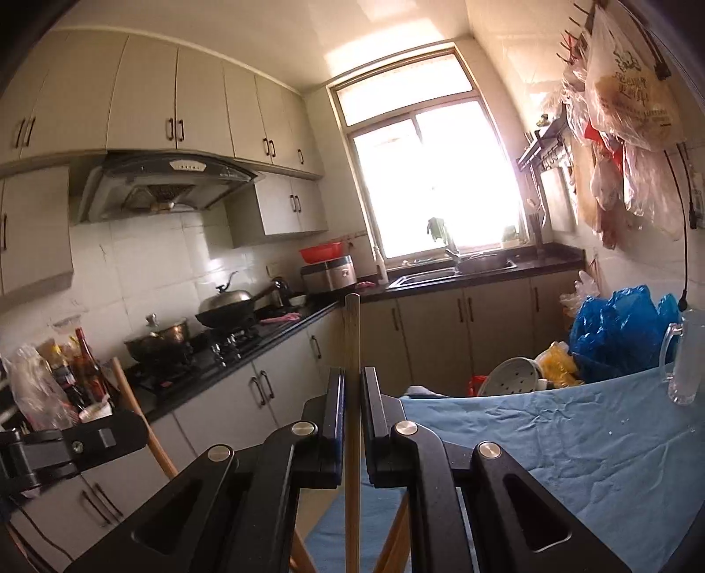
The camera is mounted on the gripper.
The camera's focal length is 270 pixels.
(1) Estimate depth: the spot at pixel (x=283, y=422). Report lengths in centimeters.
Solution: 106.5 cm
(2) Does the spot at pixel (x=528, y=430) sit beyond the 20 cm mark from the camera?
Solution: yes
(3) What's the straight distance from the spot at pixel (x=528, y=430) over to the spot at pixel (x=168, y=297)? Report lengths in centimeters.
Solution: 149.2 cm
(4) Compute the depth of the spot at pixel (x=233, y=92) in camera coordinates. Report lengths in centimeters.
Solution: 114.1 cm
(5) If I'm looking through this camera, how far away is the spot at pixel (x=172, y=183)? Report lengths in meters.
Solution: 0.870 m
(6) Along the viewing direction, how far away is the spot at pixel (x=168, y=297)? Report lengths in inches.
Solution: 46.2 in
